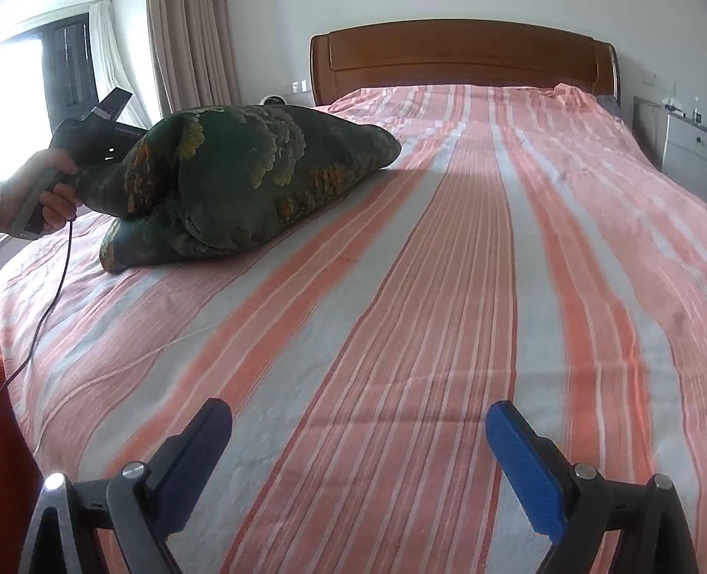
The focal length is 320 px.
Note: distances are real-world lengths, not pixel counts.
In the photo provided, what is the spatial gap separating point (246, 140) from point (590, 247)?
28.1 centimetres

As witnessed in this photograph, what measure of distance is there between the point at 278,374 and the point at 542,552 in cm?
12.4

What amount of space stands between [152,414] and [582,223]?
35.2cm

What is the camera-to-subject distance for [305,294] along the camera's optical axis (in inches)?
7.25

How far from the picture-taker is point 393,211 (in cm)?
28.1

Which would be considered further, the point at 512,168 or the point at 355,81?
the point at 355,81

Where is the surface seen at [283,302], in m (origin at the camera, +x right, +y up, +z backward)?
(-0.040, -0.008, -0.181)

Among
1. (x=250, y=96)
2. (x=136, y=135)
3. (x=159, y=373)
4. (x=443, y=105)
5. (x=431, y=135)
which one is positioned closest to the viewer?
(x=159, y=373)

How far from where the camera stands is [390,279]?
188mm

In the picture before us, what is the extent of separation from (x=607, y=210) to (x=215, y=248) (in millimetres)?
396

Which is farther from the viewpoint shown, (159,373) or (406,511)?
(159,373)

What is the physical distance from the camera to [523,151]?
524 millimetres

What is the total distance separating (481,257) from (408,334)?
0.294 ft

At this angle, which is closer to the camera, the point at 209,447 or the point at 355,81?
the point at 209,447

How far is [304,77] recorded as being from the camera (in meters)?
1.69

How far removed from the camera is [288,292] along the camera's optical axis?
0.19 metres

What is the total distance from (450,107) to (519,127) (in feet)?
1.22

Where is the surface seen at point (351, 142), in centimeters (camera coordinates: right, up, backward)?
(-0.2, 15.6, -32.3)

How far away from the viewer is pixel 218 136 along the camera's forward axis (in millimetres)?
206

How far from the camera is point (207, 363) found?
14.7 cm

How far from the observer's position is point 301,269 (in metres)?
0.21

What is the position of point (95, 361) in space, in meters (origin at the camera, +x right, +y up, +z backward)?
(-0.174, -0.045, -0.159)

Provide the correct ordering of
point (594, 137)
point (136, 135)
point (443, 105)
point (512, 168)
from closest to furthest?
1. point (136, 135)
2. point (512, 168)
3. point (594, 137)
4. point (443, 105)
